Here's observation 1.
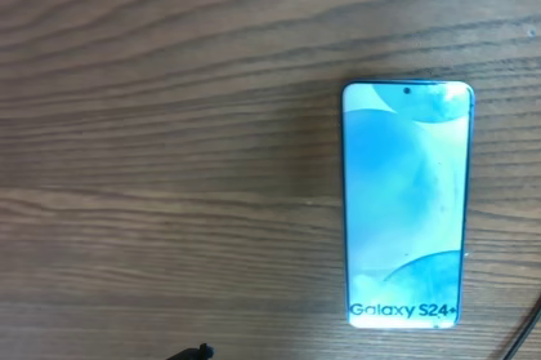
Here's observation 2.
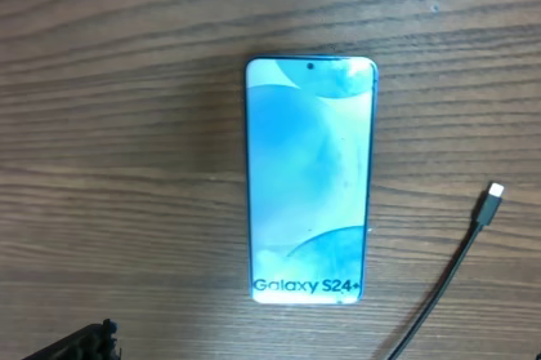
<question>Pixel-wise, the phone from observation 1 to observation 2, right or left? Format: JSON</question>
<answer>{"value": "left"}</answer>
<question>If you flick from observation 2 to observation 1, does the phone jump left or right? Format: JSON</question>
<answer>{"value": "right"}</answer>
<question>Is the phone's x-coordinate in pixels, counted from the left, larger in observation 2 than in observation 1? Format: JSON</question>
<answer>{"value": "no"}</answer>
